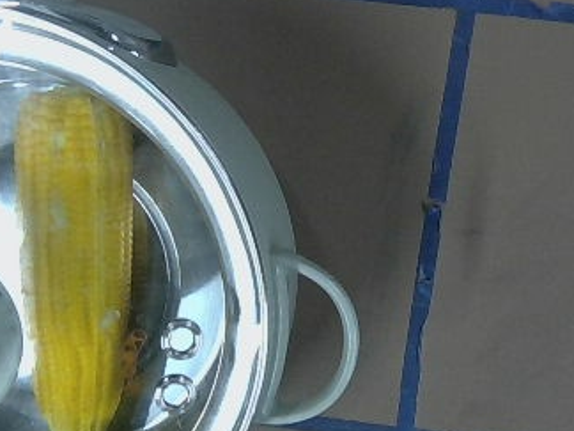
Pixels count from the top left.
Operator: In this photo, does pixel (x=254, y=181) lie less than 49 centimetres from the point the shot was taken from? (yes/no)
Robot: yes
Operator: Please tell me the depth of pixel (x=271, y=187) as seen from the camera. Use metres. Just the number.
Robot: 0.385
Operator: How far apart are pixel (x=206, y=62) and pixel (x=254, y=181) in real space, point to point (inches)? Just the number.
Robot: 4.5
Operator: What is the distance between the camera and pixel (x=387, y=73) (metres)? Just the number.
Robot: 0.437
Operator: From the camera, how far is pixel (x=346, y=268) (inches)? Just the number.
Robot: 17.7
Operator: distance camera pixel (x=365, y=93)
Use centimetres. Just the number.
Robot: 43.9
